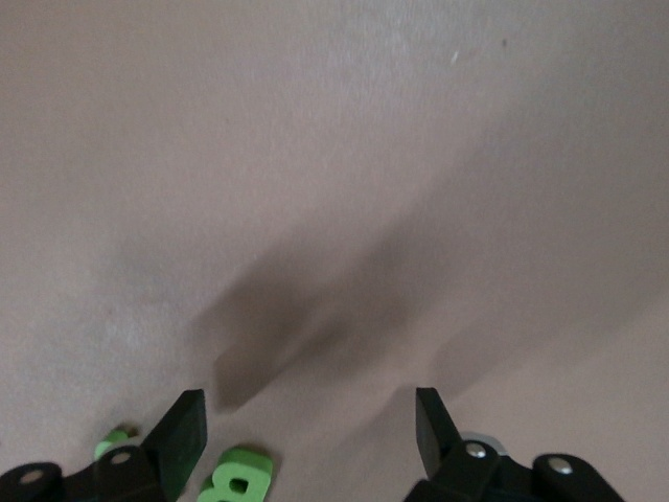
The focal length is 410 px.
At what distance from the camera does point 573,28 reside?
0.454ft

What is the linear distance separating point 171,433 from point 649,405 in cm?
18.2

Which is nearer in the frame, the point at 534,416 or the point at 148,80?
the point at 148,80

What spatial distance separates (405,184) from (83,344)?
0.137 meters

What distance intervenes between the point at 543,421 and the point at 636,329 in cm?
5.2

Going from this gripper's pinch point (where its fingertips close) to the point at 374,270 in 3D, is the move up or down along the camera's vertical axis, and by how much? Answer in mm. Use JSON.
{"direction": "up", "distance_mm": 53}

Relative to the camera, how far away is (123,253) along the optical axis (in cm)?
14.9

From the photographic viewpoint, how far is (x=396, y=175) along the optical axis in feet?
0.480

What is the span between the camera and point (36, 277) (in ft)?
0.491

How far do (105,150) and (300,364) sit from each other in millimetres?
106

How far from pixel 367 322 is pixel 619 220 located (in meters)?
0.102

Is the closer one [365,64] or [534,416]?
[365,64]

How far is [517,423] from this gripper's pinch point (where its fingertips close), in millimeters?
85

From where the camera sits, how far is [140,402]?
6.26 inches

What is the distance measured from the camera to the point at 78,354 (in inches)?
6.11

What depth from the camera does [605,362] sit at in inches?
6.31

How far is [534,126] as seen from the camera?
144 mm

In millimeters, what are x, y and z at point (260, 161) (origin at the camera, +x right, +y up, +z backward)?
(-27, 33, -144)

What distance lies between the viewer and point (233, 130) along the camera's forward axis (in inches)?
5.60

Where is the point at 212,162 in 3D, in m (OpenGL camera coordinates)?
(-0.044, 0.032, -0.144)

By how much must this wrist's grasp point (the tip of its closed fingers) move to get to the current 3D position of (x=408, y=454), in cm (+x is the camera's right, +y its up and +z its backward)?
(4.0, -2.3, -0.2)

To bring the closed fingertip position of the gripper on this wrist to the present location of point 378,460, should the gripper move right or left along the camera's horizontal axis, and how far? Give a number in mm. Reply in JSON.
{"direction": "right", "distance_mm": 28}

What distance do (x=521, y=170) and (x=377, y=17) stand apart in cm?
7.4

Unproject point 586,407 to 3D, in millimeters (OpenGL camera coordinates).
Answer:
(102, -63, -163)
